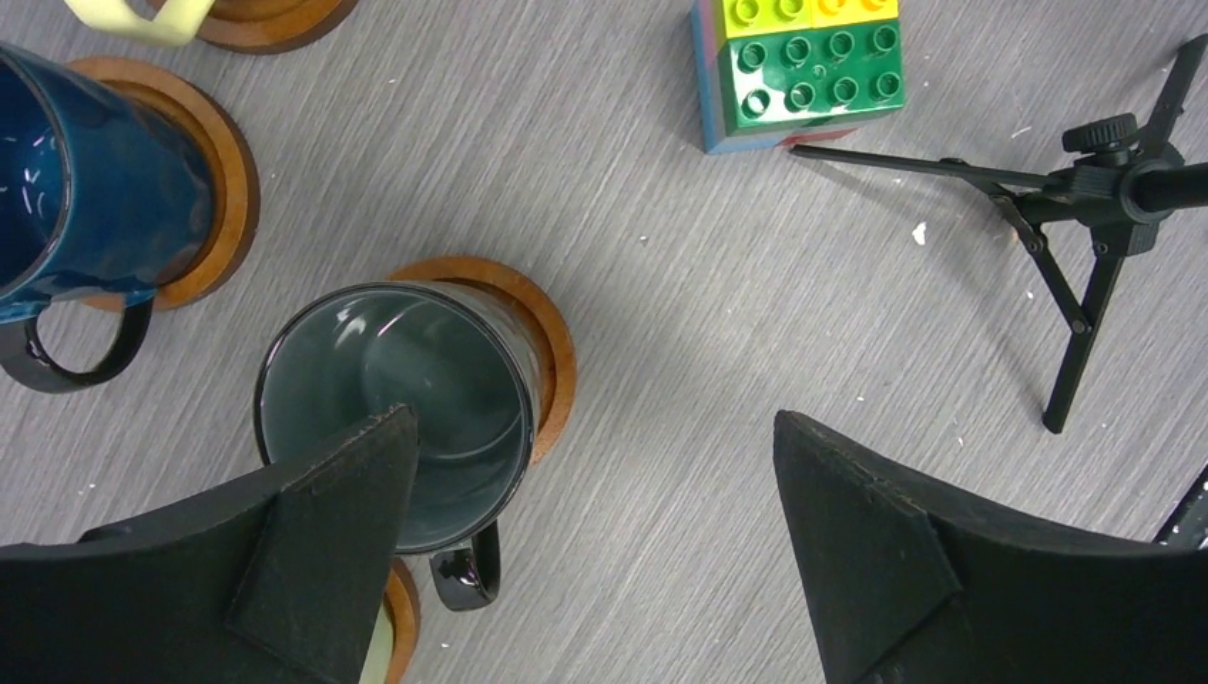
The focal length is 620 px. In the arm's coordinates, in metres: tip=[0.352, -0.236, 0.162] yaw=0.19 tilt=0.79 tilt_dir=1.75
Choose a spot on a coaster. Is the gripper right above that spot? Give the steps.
Coaster: pixel (153, 86)
Where the gripper would land: (595, 359)
Error right in the picture ≈ -0.191 m
Error up in the picture ≈ 0.121 m
Picture right, in the arm's axes = (cos(yaw), sin(yaw)) = (cos(0.19), sin(0.19)) = (0.982, 0.189)
Picture up, in the arm's axes = (-sin(yaw), cos(yaw)) = (-0.189, 0.982)
Move = error right × picture right + error up × picture up = -0.191 × (0.982, 0.189) + 0.121 × (-0.189, 0.982) = (-0.210, 0.083) m
Goal = tip + move = (0.352, -0.236) + (-0.210, 0.083) = (0.142, -0.153) m
Distance to move = √((-0.210)² + 0.083²) = 0.226 m
Lined up (within 0.02 m)? 0.226 ≥ 0.02, so no
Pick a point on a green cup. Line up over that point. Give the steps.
Green cup: pixel (420, 345)
Where the gripper would land: (595, 359)
Error right in the picture ≈ -0.079 m
Error up in the picture ≈ 0.008 m
Picture right, in the arm's axes = (cos(yaw), sin(yaw)) = (cos(0.19), sin(0.19)) = (0.982, 0.189)
Picture up, in the arm's axes = (-sin(yaw), cos(yaw)) = (-0.189, 0.982)
Move = error right × picture right + error up × picture up = -0.079 × (0.982, 0.189) + 0.008 × (-0.189, 0.982) = (-0.079, -0.007) m
Goal = tip + move = (0.352, -0.236) + (-0.079, -0.007) = (0.273, -0.243) m
Distance to move = √((-0.079)² + (-0.007)²) = 0.079 m
Already lined up (within 0.02 m)? 0.079 ≥ 0.02, so no
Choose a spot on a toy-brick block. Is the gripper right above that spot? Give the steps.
Toy-brick block: pixel (815, 77)
Where the gripper would land: (595, 359)
Error right in the picture ≈ 0.080 m
Error up in the picture ≈ 0.110 m
Picture right, in the arm's axes = (cos(yaw), sin(yaw)) = (cos(0.19), sin(0.19)) = (0.982, 0.189)
Picture up, in the arm's axes = (-sin(yaw), cos(yaw)) = (-0.189, 0.982)
Move = error right × picture right + error up × picture up = 0.080 × (0.982, 0.189) + 0.110 × (-0.189, 0.982) = (0.058, 0.123) m
Goal = tip + move = (0.352, -0.236) + (0.058, 0.123) = (0.410, -0.113) m
Distance to move = √(0.058² + 0.123²) = 0.136 m
Lined up (within 0.02 m)? 0.136 ≥ 0.02, so no
